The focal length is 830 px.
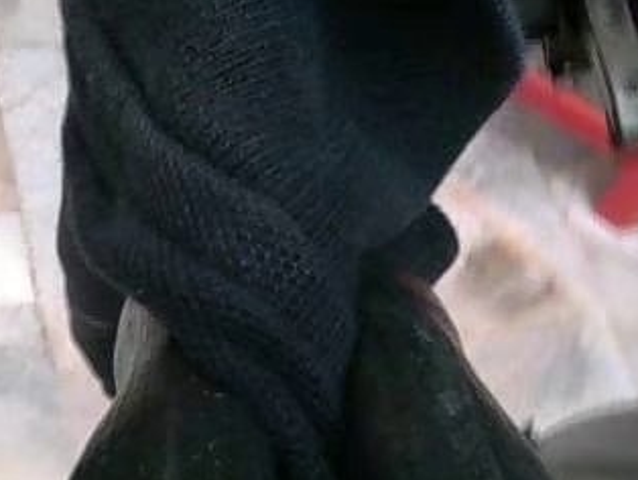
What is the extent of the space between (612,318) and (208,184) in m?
0.97

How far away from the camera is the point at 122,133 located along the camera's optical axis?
0.07 m

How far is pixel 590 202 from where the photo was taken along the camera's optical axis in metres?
1.02

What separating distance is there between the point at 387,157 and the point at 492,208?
3.085 feet

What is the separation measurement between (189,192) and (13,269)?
852mm

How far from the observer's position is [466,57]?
0.265 ft

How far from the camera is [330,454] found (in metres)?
0.07

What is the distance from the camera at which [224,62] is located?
0.230 feet

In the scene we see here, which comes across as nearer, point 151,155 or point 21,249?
point 151,155

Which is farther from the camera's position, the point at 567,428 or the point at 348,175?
the point at 567,428

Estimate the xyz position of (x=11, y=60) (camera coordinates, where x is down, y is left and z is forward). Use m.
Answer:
(-0.215, 0.368, 0.943)

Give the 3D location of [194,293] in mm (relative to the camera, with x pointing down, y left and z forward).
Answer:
(4, 10, 64)

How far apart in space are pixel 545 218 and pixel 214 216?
98.1cm

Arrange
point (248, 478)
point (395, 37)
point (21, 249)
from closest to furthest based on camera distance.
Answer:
point (248, 478), point (395, 37), point (21, 249)

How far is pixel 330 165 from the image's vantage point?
0.07 meters

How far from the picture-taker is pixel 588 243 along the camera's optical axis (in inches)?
39.55

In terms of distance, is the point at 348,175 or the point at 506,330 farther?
the point at 506,330

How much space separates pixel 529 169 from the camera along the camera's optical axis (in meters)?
1.03

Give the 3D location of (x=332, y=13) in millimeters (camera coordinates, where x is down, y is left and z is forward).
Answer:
(-21, -1, 78)

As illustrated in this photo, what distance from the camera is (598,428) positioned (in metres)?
0.48

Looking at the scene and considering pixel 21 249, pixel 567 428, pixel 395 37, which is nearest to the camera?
pixel 395 37

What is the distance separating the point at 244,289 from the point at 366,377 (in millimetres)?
12
